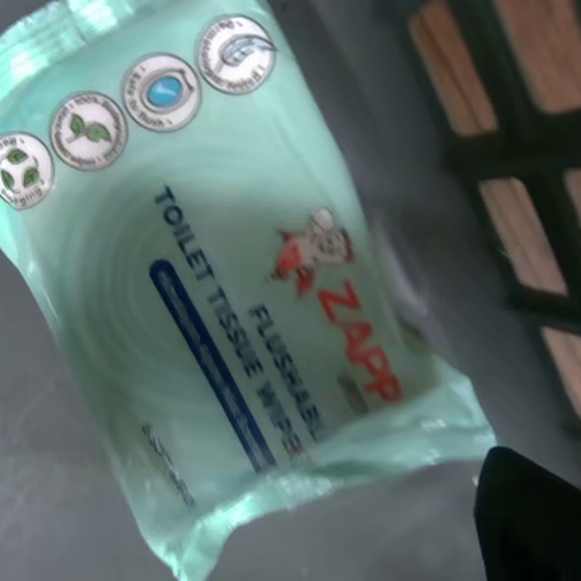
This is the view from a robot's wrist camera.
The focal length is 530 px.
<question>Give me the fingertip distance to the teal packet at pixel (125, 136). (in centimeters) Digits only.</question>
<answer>6.7</answer>
